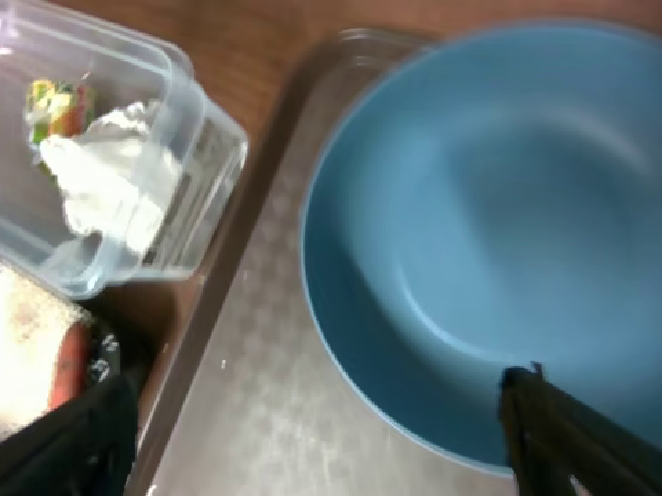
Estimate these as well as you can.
Looking at the point at (130, 350) and the point at (483, 437), the one further back is the point at (130, 350).
Seen from the camera, the point at (286, 436) lies at a depth of 269 millimeters.
distance from the point at (130, 350) to the point at (357, 119) is roughly 210 millimeters
In this image, the depth of the point at (357, 119) is roughly 231 millimeters.
Relative to the camera, the point at (71, 37) sits at a depth of 263 millimeters.
The point at (218, 94) sits 313 millimeters from the camera.
The distance between the lens and the point at (164, 274) is 268 millimeters.
